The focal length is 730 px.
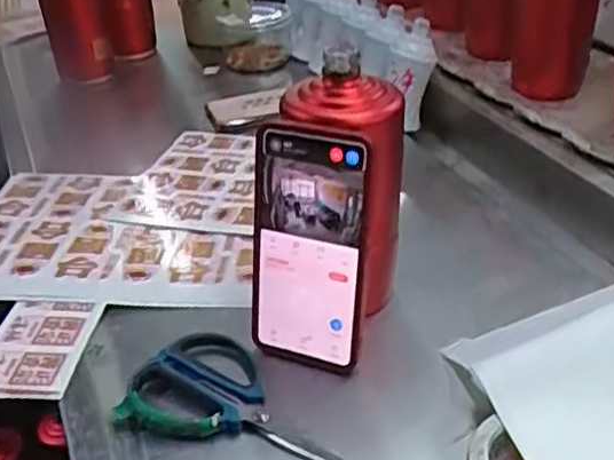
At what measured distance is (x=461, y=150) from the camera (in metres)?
0.828

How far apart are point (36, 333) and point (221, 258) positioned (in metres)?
0.168

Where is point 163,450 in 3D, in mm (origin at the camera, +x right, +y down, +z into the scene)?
(-91, 140, 461)

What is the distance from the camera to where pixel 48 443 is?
3.307 feet

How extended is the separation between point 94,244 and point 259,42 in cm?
58.7

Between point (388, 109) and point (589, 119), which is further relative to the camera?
point (589, 119)

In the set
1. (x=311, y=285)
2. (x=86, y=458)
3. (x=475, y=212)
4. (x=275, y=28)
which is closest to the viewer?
(x=86, y=458)

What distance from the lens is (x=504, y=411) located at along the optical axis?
0.438 metres

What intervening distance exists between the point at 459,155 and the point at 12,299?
0.524 meters

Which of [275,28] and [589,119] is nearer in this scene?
[589,119]

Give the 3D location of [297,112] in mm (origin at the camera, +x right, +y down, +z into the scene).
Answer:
(-7, -80, 497)

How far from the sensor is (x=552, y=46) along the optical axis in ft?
2.638

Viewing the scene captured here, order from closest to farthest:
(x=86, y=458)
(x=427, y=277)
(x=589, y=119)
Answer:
1. (x=86, y=458)
2. (x=427, y=277)
3. (x=589, y=119)

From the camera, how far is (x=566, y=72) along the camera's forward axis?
807 millimetres

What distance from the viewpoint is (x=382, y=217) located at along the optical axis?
0.510 metres

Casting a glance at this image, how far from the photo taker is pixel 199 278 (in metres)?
0.622

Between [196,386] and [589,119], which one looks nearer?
[196,386]

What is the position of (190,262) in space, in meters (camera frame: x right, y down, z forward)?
(-0.102, 0.029, 0.635)

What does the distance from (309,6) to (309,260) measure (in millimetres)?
655

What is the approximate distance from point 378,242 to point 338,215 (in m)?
0.063

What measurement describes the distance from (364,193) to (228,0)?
84.5cm

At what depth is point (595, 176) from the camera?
649 mm

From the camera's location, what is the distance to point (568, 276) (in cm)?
60.6
